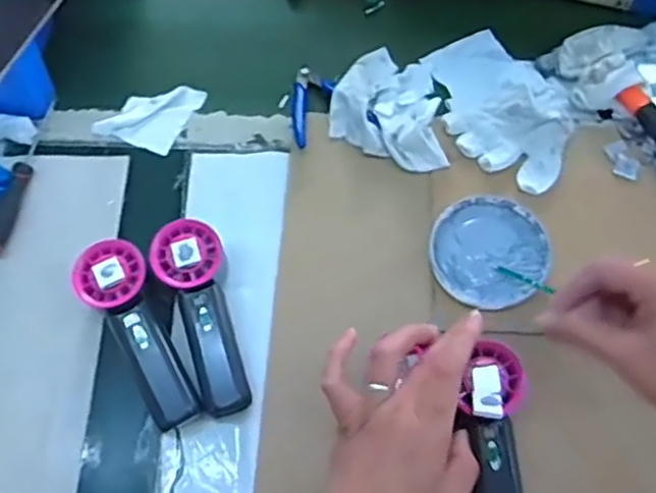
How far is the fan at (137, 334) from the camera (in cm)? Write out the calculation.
Edge pixels: (94, 243), (183, 422)
Actual size ~ 16.1 cm
Size in pixels = sqrt((183 - 94)**2 + (422 - 243)**2) = 200 px
Focal length ~ 670 px
Distance from the camera = focal length * actual size / size in pixels = 670 * 16.1 / 200 = 53.9 cm
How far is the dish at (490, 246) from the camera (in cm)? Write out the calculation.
Edge pixels: (428, 253), (551, 253)
Actual size ~ 10.6 cm
Size in pixels = 551 - 428 = 123 px
Distance from the camera = focal length * actual size / size in pixels = 670 * 10.6 / 123 = 57.7 cm
